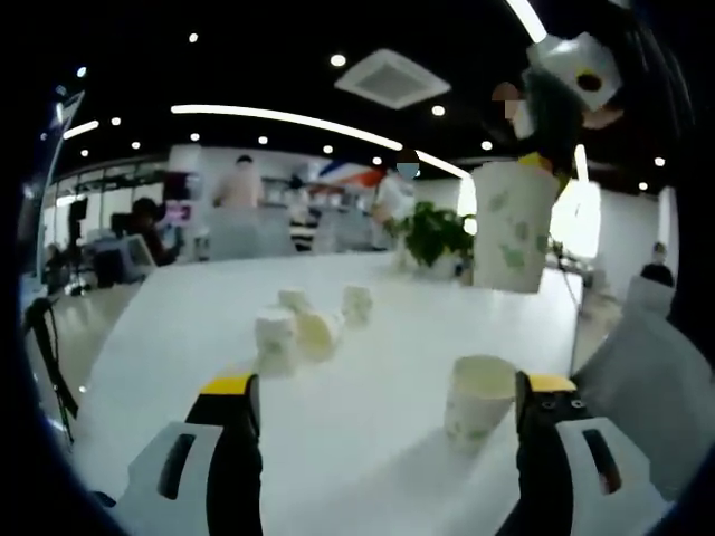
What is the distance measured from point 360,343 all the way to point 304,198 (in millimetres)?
4920

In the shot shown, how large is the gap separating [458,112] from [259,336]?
403.5 centimetres

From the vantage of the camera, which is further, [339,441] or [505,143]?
[505,143]

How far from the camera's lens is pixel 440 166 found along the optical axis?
531.8 cm

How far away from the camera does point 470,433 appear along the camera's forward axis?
17.2cm

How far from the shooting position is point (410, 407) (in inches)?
9.86

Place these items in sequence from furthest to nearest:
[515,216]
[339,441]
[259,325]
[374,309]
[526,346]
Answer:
1. [374,309]
2. [526,346]
3. [259,325]
4. [339,441]
5. [515,216]

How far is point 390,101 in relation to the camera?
90.03 inches

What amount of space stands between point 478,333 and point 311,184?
5.475 m

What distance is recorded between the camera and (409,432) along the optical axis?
20.9 centimetres

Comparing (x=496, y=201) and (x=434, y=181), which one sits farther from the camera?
(x=434, y=181)

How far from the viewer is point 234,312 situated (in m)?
0.447

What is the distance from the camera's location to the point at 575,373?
0.295m

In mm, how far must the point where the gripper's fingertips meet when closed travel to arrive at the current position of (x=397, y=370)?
221

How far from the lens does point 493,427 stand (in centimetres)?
17.0

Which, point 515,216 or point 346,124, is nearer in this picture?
point 515,216

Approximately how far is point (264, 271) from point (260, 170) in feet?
15.203

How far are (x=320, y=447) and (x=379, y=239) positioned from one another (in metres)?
1.670

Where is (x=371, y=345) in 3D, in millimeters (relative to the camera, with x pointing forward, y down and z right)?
(392, 120, -17)

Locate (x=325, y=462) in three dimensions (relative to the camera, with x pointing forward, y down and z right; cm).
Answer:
(16.1, 16.9, -5.0)

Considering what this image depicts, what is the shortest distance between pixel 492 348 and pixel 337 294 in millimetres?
416

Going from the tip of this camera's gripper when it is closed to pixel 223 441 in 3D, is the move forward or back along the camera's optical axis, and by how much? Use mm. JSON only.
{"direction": "back", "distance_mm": 75}

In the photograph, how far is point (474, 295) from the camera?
2.416 feet

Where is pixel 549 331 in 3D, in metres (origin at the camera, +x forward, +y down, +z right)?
(0.466, 0.137, 0.409)

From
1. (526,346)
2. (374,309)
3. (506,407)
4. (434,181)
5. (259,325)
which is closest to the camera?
(506,407)

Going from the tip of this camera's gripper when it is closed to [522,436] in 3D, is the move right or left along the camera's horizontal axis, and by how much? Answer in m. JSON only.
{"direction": "right", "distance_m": 0.055}

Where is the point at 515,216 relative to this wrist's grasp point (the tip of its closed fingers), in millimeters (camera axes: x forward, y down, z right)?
(5, -87, 86)
